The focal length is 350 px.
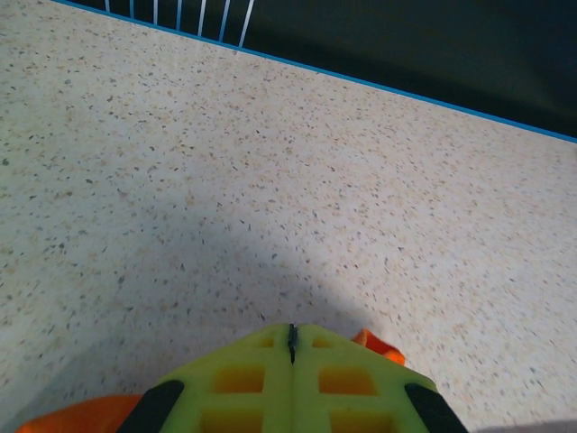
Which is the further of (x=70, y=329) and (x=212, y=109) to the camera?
(x=212, y=109)

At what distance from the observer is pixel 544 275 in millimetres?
309

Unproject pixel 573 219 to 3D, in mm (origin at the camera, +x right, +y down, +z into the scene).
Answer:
(294, 4, 358)

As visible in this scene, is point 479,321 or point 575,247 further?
point 575,247

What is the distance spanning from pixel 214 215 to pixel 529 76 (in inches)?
14.11

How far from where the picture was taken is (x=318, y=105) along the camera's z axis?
0.994 feet

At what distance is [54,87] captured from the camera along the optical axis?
23.0cm

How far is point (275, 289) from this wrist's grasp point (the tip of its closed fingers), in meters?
0.130

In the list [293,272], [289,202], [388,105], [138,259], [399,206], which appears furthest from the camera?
[388,105]

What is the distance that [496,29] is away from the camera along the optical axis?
312 millimetres

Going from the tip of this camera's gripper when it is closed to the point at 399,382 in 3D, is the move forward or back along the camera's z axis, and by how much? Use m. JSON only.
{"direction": "back", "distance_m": 0.031}

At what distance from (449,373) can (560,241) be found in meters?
0.201

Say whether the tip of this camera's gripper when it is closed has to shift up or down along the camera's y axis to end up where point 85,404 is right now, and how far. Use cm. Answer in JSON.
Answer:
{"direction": "down", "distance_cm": 5.2}

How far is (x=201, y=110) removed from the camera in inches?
10.27

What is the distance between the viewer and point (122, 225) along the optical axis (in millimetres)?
207

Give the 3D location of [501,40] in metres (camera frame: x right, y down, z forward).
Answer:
(0.198, -0.163, 0.323)

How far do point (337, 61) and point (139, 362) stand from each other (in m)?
0.304

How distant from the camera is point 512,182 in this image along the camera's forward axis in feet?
1.148

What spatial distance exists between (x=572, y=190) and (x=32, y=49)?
511mm

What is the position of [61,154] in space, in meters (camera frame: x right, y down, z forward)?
(-0.139, -0.037, 0.212)

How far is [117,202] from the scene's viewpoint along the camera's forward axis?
0.695 ft

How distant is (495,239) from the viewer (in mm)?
307

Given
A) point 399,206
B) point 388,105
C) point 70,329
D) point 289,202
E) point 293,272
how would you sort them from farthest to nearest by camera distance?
point 388,105 > point 399,206 > point 289,202 > point 293,272 > point 70,329

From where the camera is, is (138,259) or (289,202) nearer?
(138,259)

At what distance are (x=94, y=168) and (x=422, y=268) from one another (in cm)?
23.9

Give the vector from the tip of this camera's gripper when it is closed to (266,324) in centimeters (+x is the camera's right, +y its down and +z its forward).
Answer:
(-1.4, 3.1, 11.7)

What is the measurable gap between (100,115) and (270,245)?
143mm
